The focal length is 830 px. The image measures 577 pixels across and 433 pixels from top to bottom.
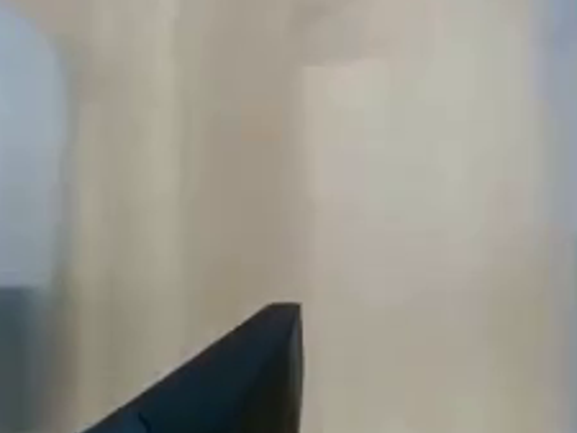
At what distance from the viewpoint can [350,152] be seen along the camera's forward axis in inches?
11.56

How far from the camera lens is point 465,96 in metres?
0.28

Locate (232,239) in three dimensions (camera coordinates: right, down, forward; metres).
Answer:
(-0.020, 0.008, 0.306)

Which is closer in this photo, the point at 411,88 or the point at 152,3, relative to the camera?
the point at 411,88

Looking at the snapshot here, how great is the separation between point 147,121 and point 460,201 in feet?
0.40

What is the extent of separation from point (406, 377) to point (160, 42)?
154mm

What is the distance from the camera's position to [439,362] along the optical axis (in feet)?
0.92

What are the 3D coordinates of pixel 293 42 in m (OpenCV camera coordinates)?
(0.002, -0.063, 0.302)

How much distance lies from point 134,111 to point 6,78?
5.7 centimetres

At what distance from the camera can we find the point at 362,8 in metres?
0.29

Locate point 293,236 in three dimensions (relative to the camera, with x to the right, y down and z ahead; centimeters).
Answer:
(0.3, 0.7, 29.9)

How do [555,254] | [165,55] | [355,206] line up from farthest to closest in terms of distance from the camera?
[165,55], [355,206], [555,254]

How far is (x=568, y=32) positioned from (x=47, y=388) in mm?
231

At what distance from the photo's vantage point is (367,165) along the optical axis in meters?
0.29

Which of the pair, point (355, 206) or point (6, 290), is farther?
point (6, 290)

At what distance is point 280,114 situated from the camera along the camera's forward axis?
0.30 metres

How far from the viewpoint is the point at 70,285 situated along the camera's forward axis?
1.066ft

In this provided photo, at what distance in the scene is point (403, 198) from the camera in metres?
0.29

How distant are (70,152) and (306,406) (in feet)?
0.43

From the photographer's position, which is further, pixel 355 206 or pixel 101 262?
pixel 101 262

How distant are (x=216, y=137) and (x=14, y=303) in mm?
96

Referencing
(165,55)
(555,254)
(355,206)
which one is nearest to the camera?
(555,254)

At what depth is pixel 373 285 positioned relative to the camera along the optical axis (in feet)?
0.95
